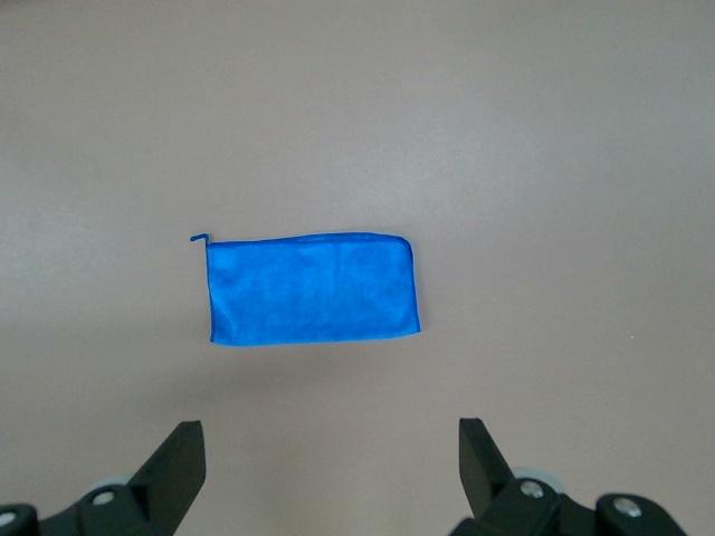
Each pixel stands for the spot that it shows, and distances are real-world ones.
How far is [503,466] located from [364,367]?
518 mm

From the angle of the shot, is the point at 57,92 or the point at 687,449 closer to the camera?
the point at 57,92

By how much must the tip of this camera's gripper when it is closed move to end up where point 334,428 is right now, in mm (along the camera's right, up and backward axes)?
(-27, -173, -471)

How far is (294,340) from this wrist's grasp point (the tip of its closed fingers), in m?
0.468

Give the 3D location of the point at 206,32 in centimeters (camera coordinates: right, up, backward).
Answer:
(-21.0, 32.3, -58.4)

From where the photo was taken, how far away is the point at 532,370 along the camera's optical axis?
0.628m

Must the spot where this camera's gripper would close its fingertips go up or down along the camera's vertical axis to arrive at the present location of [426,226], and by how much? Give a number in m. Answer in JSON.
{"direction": "up", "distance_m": 0.121}

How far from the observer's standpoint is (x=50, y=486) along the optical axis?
640mm

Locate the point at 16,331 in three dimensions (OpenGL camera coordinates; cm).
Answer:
(-49.7, -8.9, -61.9)

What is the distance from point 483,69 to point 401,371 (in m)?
0.437

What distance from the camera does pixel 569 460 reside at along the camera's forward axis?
2.102ft

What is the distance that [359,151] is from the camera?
0.600 meters

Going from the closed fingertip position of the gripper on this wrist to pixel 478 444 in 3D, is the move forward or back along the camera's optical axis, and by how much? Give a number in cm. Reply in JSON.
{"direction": "back", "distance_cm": 3.5}

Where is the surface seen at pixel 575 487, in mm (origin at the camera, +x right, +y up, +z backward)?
(325, -328, -644)

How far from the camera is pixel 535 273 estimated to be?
2.019 ft

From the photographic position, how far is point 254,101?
59.3 centimetres

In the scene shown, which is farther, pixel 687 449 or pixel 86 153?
pixel 687 449

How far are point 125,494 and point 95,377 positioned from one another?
62.2 cm

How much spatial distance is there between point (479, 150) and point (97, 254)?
0.559m

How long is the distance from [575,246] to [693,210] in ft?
0.570

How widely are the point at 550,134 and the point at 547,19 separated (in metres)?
0.154

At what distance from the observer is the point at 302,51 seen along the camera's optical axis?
58.7 cm

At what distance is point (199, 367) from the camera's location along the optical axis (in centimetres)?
62.6

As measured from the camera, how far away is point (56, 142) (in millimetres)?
596
